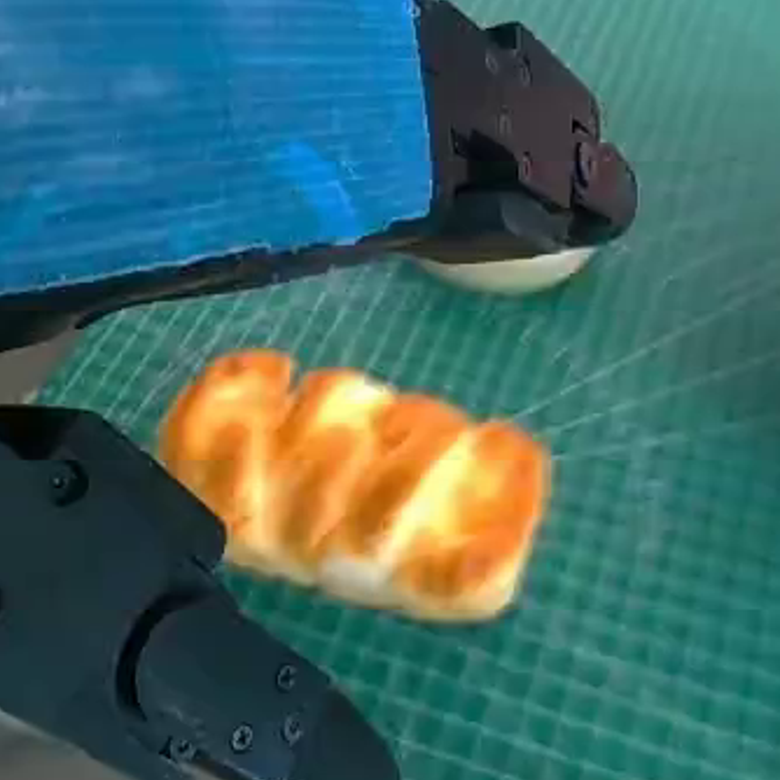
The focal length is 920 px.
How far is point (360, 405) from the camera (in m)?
0.258
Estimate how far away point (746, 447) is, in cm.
29.4
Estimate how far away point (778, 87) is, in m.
0.406
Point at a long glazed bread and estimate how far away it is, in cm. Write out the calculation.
Location: (358, 486)
Edge pixels: (162, 423), (532, 546)
Size in the image = √((532 - 162)² + (546 - 423)²) = 390 px
Physical size ≈ 10.8 cm
Depth = focal length · physical size / size in the image = 920 · 10.8 / 390 = 25.5 cm
